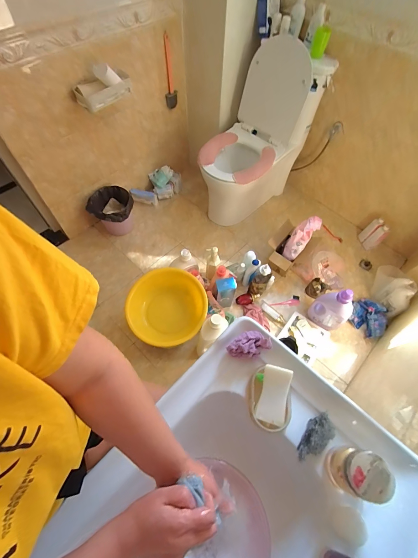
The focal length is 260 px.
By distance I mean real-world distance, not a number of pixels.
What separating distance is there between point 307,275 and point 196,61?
1394 mm

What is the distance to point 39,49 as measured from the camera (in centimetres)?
98.0

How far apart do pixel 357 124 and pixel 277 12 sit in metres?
0.68

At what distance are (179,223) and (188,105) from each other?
0.73m

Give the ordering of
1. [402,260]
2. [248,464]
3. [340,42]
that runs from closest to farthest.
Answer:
1. [248,464]
2. [340,42]
3. [402,260]

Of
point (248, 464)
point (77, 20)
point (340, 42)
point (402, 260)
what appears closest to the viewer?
point (248, 464)

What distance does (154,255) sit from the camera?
1.62 meters

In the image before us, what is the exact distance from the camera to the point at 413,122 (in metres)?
1.25

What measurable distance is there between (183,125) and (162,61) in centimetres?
36.5

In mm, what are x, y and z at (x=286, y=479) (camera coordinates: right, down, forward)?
(156, 404, 534)

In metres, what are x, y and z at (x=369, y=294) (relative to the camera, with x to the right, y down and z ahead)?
(0.887, 0.087, 1.461)

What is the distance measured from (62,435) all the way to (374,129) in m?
1.78

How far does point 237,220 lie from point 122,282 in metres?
0.88

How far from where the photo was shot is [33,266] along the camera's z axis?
211 mm

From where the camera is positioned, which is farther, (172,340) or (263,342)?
(172,340)

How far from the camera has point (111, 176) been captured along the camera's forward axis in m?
1.58

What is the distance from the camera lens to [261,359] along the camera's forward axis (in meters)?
0.60

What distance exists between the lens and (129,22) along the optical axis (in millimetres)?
1199

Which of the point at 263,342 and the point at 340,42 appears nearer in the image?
the point at 263,342

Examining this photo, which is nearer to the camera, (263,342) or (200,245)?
(263,342)

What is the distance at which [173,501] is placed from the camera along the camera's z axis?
1.127ft

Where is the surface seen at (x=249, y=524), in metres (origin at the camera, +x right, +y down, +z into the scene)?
(0.081, 0.489, 0.526)

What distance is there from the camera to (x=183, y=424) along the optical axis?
22.86 inches
